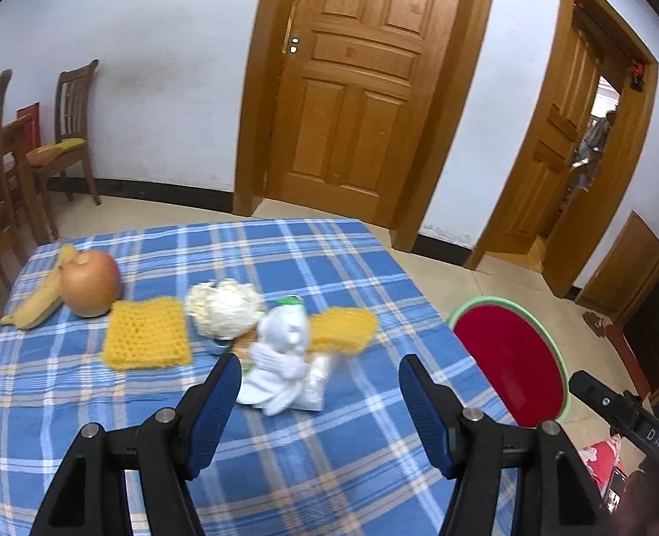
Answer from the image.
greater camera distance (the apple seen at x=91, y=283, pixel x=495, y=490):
The apple seen at x=91, y=283.
